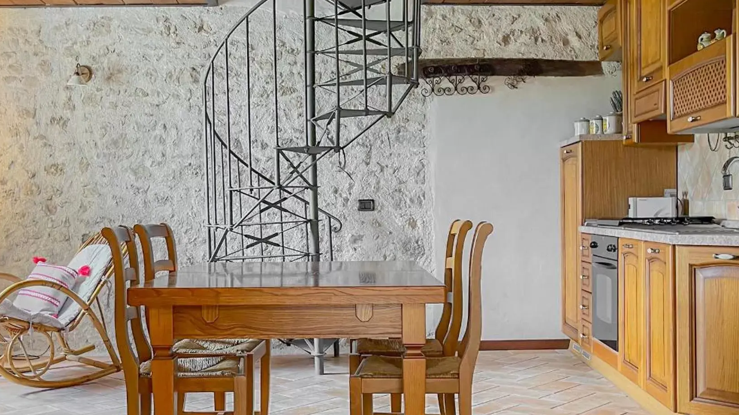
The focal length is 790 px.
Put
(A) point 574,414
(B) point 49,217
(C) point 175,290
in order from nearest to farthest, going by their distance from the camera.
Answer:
(C) point 175,290 → (A) point 574,414 → (B) point 49,217

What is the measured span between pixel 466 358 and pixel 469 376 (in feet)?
0.22

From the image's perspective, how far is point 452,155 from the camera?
6004mm

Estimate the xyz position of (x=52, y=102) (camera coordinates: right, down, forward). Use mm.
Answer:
(-2362, -781, 5735)

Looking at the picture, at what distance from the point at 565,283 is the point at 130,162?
10.9 feet

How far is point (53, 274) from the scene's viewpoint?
4904 mm

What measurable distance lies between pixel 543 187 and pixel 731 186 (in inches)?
61.3

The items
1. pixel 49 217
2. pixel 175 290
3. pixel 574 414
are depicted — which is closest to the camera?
pixel 175 290

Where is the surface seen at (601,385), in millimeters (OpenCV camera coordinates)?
(1391, 1072, 4871)

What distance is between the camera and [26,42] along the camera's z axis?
18.7 feet

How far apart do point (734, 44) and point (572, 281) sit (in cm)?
222

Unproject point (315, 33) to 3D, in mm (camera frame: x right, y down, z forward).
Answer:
(-403, -1296, 5886)

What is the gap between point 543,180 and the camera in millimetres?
6067

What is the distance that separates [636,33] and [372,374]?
343cm

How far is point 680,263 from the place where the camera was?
12.3 ft

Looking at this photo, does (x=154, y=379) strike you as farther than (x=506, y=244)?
No

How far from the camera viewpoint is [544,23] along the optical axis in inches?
240

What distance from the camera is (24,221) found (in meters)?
5.69

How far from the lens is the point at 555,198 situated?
606cm

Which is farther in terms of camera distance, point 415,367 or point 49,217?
point 49,217

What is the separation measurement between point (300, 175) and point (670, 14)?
2413mm

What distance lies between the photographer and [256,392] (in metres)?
4.77

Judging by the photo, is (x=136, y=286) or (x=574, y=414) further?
(x=574, y=414)
